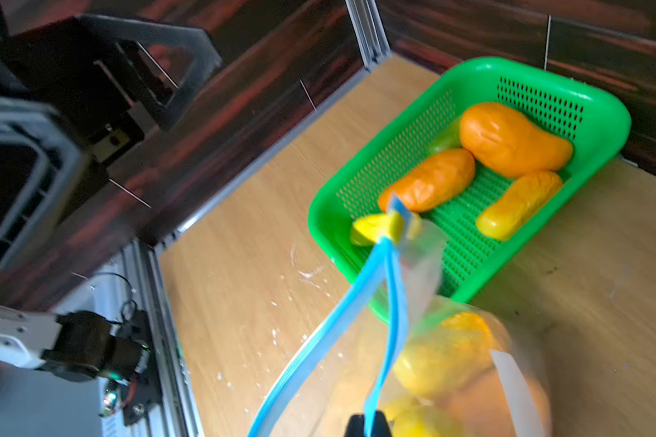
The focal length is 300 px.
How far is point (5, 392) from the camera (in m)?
0.668
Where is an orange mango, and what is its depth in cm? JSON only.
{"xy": [512, 139], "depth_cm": 40.9}
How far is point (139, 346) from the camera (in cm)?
54.5
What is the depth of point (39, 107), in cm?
10.5
